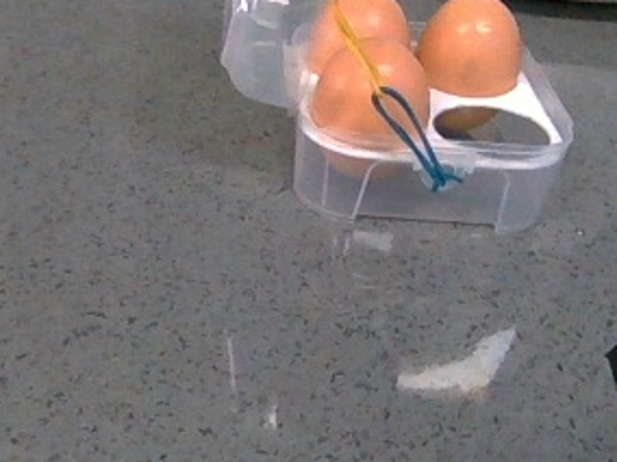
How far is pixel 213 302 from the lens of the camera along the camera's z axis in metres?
0.284

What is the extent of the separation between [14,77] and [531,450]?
27.2 cm

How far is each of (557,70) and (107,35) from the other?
232 millimetres

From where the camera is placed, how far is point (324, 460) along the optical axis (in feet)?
0.793

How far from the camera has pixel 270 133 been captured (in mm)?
374

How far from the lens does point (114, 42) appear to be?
0.430 metres

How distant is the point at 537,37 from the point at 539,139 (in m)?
0.167

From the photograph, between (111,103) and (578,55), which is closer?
(111,103)

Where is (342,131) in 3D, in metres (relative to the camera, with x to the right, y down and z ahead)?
(0.011, -0.036, 0.312)

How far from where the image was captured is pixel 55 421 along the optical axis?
23.7cm

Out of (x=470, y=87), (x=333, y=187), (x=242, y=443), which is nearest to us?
(x=242, y=443)

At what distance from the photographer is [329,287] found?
29.8cm

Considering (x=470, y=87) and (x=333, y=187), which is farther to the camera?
(x=470, y=87)

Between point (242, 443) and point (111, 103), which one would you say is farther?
point (111, 103)

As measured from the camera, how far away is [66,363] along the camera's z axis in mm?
255

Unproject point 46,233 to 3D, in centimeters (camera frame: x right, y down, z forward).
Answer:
(-9.3, 0.1, 30.1)

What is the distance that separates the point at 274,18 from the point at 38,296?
12.0cm

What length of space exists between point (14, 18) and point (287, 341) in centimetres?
26.8

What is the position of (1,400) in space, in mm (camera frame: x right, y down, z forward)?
(-87, 48, 240)

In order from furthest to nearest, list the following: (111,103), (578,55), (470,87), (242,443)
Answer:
1. (578,55)
2. (111,103)
3. (470,87)
4. (242,443)

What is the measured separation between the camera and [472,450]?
0.253 metres

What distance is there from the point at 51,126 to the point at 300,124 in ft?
0.369

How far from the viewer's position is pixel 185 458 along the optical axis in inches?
9.26
